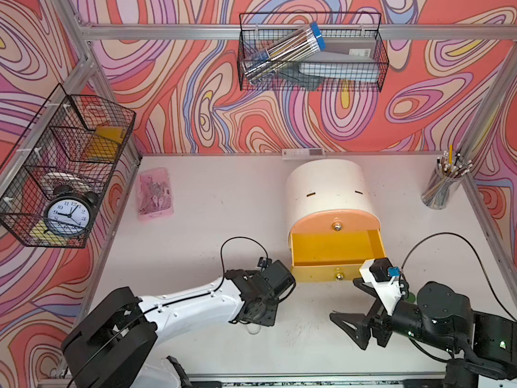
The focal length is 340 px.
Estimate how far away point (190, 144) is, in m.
1.24
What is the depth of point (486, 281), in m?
0.55
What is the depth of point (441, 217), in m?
1.07
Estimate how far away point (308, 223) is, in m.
0.79
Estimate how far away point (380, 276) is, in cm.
56.3
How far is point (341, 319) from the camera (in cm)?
61.6
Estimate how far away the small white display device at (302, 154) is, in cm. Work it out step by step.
Endpoints: (281, 155), (324, 153)
Physical size: about 15.6 cm
Apparent size = sqrt((324 - 281)^2 + (155 - 153)^2) = 43 px
Distance = focal length * physical size / apparent size = 340 * 15.6 / 43 = 123.3 cm
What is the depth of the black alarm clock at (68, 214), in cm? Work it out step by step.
Endpoints: (61, 237), (75, 192)
Physical size: about 9.1 cm
Apparent size = sqrt((75 - 61)^2 + (237 - 192)^2) = 47 px
Distance = focal length * physical size / apparent size = 340 * 9.1 / 47 = 65.8 cm
